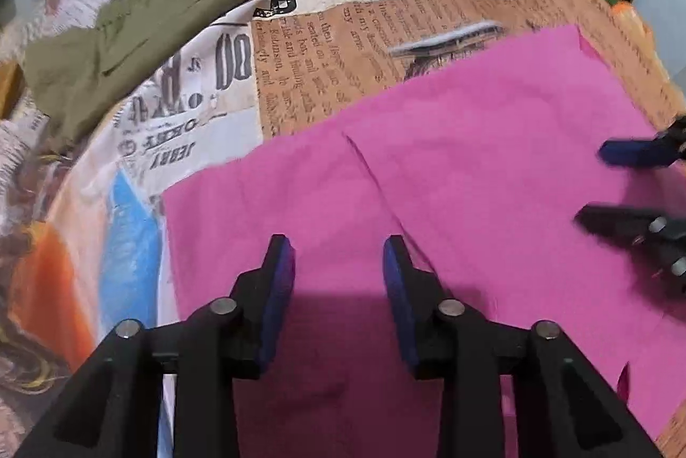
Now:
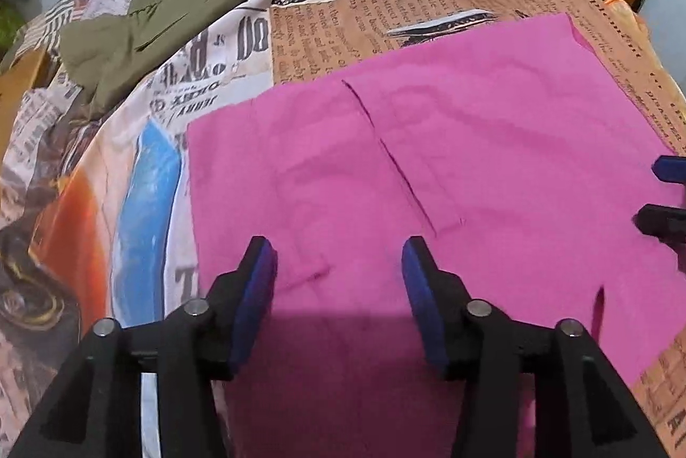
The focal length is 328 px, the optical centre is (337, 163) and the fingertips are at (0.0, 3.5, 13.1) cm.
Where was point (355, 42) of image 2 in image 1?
[352, 64]
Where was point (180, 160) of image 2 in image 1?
[158, 235]
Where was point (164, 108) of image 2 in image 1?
[135, 151]
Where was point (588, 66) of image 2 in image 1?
[603, 87]
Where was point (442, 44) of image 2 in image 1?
[452, 72]
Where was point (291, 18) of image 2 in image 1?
[277, 34]
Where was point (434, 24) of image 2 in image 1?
[440, 40]
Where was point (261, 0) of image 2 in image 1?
[241, 13]
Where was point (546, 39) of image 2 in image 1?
[559, 56]
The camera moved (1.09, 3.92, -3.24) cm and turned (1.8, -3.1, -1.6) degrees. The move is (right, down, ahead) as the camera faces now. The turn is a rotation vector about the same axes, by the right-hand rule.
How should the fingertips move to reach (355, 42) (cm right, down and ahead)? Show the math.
In image 1: (352, 64)
Lens distortion: too large to triangulate
Depth ~ 26.2 cm
Right of the camera ~ 1.5 cm
Down from the camera ~ -10.1 cm
From the fingertips = (right, down, depth) - fingertips = (1.5, -10.1, 26.2) - (0.0, 3.5, 13.1) = (1.5, -13.6, 13.1) cm
If I closed now, would that point be between the fingertips? no
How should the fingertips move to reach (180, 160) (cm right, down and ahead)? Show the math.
In image 1: (158, 235)
Lens distortion: too large to triangulate
Depth ~ 18.4 cm
Right of the camera ~ -9.6 cm
Down from the camera ~ -0.2 cm
From the fingertips = (right, down, depth) - fingertips = (-9.6, -0.2, 18.4) - (0.0, 3.5, 13.1) = (-9.6, -3.7, 5.3) cm
If I closed now, would that point be between the fingertips? no
